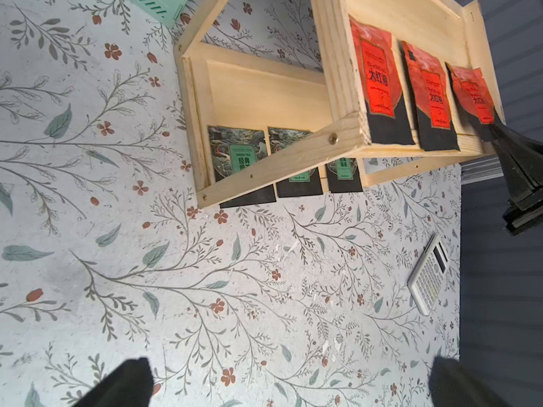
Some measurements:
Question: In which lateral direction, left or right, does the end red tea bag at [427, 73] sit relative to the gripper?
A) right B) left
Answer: A)

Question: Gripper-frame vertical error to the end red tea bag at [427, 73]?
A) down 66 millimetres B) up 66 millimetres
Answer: B)

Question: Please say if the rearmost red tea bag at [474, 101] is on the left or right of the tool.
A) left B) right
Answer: B)

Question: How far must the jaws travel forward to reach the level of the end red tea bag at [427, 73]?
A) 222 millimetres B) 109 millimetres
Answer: A)

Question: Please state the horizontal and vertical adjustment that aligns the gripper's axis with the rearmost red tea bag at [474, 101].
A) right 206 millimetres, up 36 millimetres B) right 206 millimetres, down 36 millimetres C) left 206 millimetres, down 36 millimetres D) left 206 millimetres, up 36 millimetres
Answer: A)

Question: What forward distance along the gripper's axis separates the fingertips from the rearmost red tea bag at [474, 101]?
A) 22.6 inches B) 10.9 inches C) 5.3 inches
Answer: B)

